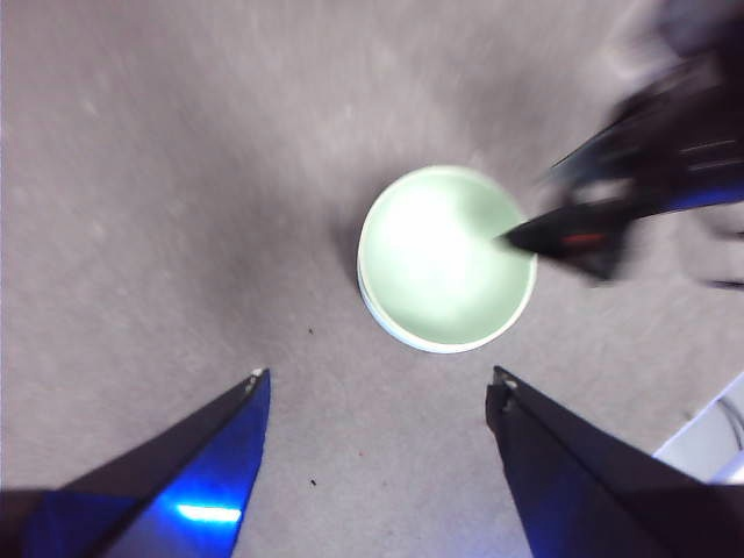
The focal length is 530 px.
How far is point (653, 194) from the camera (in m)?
0.27
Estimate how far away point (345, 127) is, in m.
0.52
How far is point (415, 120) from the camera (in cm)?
52.8
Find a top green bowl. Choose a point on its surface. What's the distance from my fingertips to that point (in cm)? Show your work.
Where the fingertips would meet: at (380, 386), depth ≈ 13.3 cm
Top green bowl: at (443, 284), depth ≈ 46.9 cm
Ahead = object depth - fingertip depth = 46.9 - 13.3 = 33.6 cm
Right of the fingertips ≈ 5.6 cm
Down from the fingertips ≈ -2.3 cm
Straight-line distance = √(ahead² + right² + down²) = √(33.6² + 5.6² + (-2.3)²) = 34.1 cm
